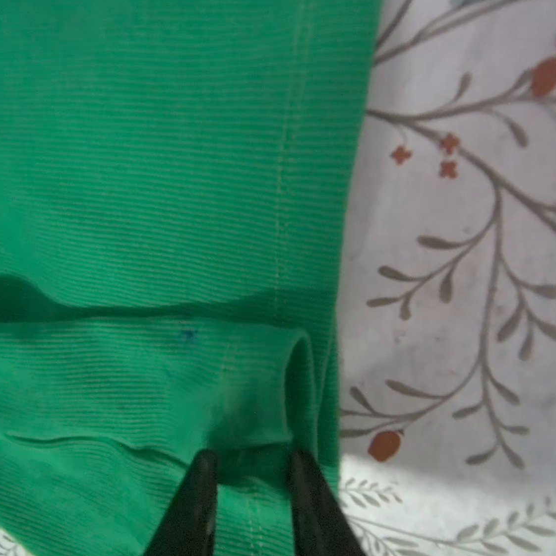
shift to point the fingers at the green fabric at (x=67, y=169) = 50 mm to the left; 72 mm up.
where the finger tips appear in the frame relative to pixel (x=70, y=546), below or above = Above.
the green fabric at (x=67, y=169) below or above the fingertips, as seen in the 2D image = Above.
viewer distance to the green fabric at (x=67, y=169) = 91 mm.
